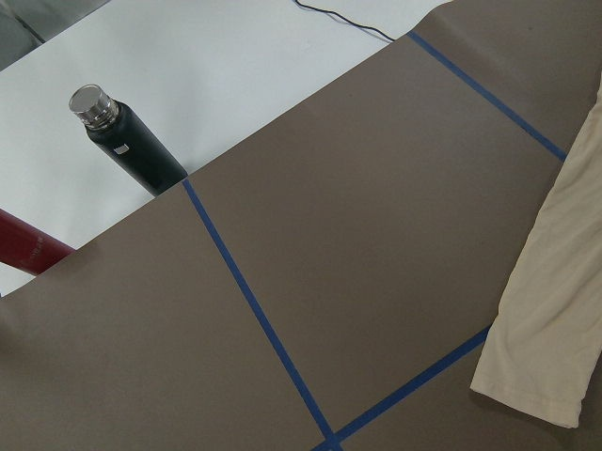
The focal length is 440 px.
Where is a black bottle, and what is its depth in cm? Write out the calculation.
Location: (114, 127)
Edges: (109, 156), (142, 122)
Apparent size = √((142 - 109)² + (156 - 122)²) = 47 px
Physical size ≈ 6.7 cm
Distance = focal length · physical size / apparent size = 440 · 6.7 / 47 = 62.7 cm
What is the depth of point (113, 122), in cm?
59.9
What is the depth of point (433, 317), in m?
0.475
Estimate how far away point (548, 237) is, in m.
0.479
